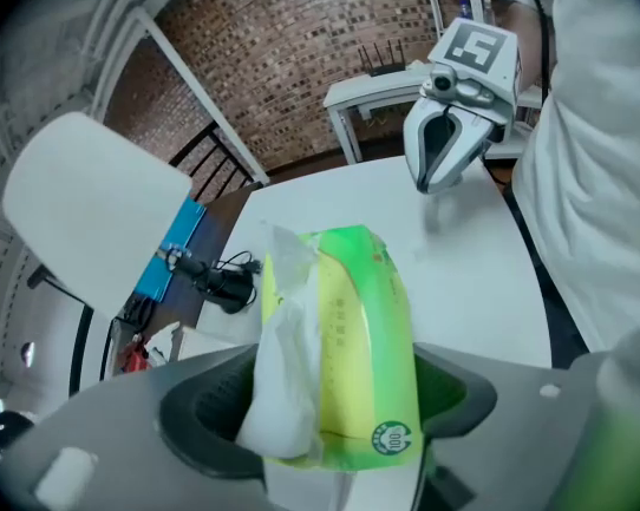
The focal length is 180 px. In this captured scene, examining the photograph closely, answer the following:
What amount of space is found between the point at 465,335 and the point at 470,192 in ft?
0.792

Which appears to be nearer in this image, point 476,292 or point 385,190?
point 476,292

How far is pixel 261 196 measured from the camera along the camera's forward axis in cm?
50.0

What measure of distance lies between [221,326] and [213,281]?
0.101 meters

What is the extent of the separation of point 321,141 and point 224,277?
1.983 metres

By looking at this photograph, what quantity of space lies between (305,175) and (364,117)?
0.861 m

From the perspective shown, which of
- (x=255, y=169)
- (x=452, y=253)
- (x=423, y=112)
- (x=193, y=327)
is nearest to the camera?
(x=423, y=112)

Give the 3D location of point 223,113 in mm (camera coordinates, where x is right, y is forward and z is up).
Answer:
(-1096, 1565, 1577)

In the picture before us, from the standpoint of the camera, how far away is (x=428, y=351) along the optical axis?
0.273 feet

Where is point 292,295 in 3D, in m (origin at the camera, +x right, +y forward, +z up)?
(-0.016, 0.100, -0.023)

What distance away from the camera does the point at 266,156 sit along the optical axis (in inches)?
80.39

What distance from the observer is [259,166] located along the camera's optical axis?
2080 mm

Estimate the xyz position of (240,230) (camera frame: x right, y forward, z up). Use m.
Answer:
(-0.212, 0.453, 0.066)

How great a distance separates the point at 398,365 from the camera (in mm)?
79

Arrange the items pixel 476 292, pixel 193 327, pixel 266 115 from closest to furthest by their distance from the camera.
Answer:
pixel 476 292
pixel 193 327
pixel 266 115

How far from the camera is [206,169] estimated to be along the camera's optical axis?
1664 millimetres

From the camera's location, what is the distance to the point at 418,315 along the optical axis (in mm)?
198

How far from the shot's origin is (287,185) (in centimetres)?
47.1

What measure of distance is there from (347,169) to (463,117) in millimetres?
299

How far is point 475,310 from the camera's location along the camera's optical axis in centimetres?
16.9

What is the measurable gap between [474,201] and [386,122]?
1.725 m

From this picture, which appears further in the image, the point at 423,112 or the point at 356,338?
the point at 423,112
